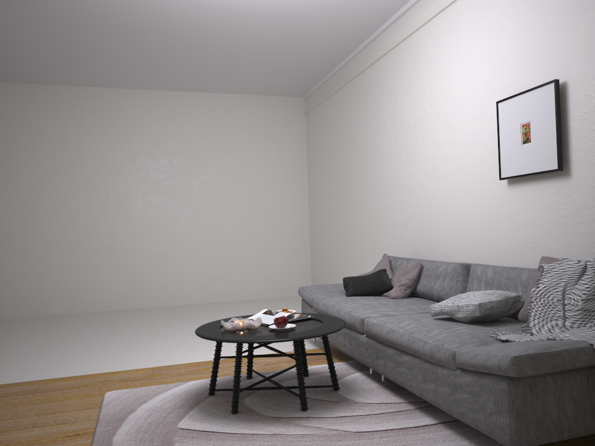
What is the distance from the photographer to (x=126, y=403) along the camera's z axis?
124 inches

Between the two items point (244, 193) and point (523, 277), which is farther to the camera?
point (244, 193)

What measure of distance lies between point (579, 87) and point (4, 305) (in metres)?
7.24

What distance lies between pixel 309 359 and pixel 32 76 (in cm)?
550

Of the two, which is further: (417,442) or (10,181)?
(10,181)

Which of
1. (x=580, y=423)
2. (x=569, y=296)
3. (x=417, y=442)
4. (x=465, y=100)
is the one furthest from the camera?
(x=465, y=100)

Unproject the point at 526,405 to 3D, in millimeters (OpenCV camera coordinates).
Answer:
(851, 745, 2104)

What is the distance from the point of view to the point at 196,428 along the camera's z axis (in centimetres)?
270

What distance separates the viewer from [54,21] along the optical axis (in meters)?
5.11

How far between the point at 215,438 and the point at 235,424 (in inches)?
7.5

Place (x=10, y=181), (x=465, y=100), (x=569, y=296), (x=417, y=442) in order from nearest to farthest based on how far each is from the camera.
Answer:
(x=417, y=442) < (x=569, y=296) < (x=465, y=100) < (x=10, y=181)

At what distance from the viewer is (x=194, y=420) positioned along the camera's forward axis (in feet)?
9.26

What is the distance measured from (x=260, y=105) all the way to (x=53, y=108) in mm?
2966

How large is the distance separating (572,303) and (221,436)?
1864 millimetres

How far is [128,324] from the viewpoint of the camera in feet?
20.1

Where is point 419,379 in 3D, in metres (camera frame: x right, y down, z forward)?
(0.54, 0.84, 2.76)

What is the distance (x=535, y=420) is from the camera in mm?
2119

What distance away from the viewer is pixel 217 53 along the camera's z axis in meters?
6.18

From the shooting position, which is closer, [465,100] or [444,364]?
[444,364]

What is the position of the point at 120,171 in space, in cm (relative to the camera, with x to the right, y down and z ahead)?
(-286, -75, 746)

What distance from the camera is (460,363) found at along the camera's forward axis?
2367 mm

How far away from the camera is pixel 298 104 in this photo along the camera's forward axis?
8.34m

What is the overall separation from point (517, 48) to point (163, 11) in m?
3.31
